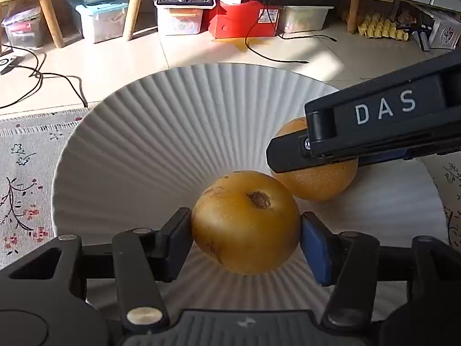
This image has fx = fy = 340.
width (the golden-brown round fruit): 4.5 cm
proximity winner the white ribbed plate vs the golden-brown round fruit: the golden-brown round fruit
